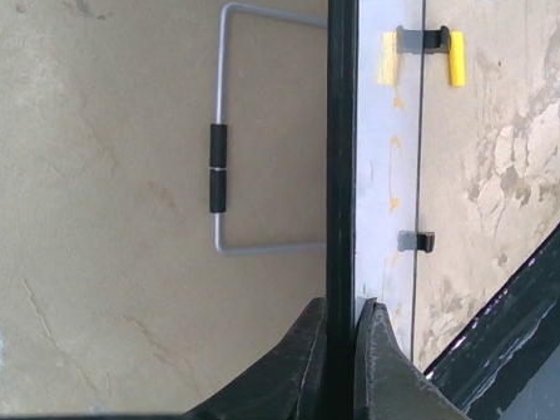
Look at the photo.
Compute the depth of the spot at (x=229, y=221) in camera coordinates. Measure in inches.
It's 14.2 in away.

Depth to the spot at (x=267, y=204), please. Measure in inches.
14.5 in, roughly.

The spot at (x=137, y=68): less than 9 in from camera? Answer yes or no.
No

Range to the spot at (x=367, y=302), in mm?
Its depth is about 129 mm.

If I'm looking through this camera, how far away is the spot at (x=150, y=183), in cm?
About 33.5 cm from the camera.

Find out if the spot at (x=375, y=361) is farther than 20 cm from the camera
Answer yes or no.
No

